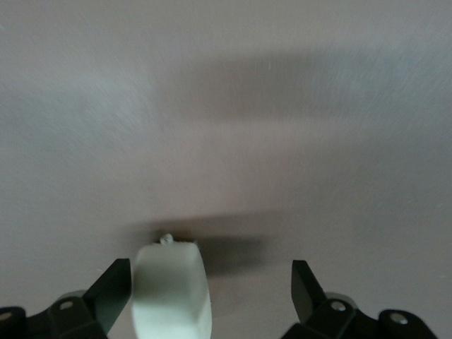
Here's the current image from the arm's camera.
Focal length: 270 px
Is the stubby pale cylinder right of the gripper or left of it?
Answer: left
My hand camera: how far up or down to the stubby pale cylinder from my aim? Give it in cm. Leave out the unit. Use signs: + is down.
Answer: 0.3
